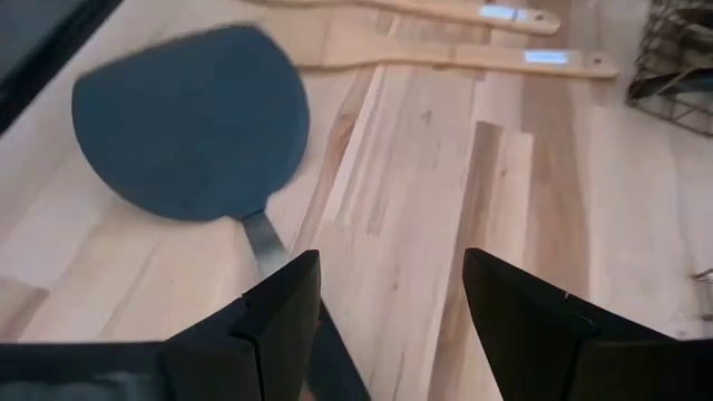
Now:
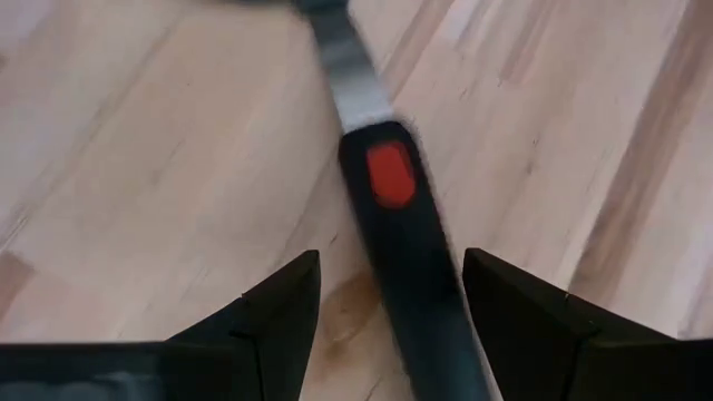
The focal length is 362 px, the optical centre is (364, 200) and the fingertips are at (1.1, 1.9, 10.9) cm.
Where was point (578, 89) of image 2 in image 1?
[416, 229]
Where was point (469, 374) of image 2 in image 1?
out of view
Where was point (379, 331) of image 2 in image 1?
out of view
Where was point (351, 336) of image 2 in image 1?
out of view
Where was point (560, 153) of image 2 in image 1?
[413, 272]
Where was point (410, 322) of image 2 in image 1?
out of view
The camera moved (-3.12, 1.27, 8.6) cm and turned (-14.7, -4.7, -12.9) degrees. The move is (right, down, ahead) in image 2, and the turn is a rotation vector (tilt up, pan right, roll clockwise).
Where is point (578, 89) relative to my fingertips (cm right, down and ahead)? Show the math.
Match in image 1: (416, 229)
Lens distortion: small
With the camera's turn undone = (416, 229) rotated by (14.7, 4.7, 12.9) degrees = (450, 151)
Disparity in x = 450 - 578 = -128 px
Pixels from centre = 450 - 364 = 86 px
Depth = (focal length * move right - pixels from centre * move ahead) / disparity = (362 * (-3.12) - 86 * 8.6) / (-128) = (-1129.44 - 739.6) / (-128) = -1869.04 / (-128) = 14.6 cm
Right of the camera = (x - centre x) * depth / focal length = (578 - 364) * 14.6 / 362 = 8.6 cm
Down from the camera = (y - centre y) * depth / focal length = (89 - 200) * 14.6 / 362 = -4.5 cm
From the fingertips = (right, down, depth) - fingertips = (8.6, -4.5, 14.6) - (1.1, 1.9, 10.9) = (7.5, -6.4, 3.7) cm
Between the fingers? no
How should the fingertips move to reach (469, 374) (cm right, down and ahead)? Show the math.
Match in image 1: out of view, so can't triangulate
Estimated depth ≈ 11.1 cm
Right of the camera = (x - centre x) * depth / focal length = (469 - 364) * 11.1 / 362 = 3.2 cm
Down from the camera = (y - centre y) * depth / focal length = (374 - 200) * 11.1 / 362 = 5.3 cm
From the fingertips = (right, down, depth) - fingertips = (3.2, 5.3, 11.1) - (1.1, 1.9, 10.9) = (2.1, 3.4, 0.2) cm
Between the fingers? no
